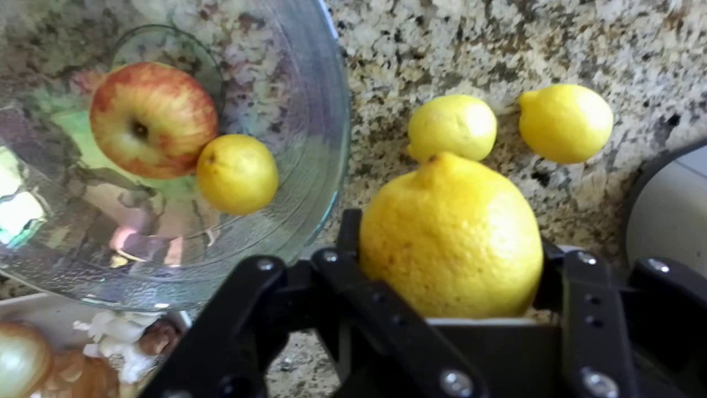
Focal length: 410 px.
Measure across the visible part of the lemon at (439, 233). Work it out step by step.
Physical size ~ 5.6 cm
Endpoints: (360, 233), (540, 235)
Size in the image = sqrt((540 - 360)**2 + (235 - 233)**2) = 180 px
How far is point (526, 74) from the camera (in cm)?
32.3
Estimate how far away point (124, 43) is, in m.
0.310
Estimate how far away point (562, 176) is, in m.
0.363
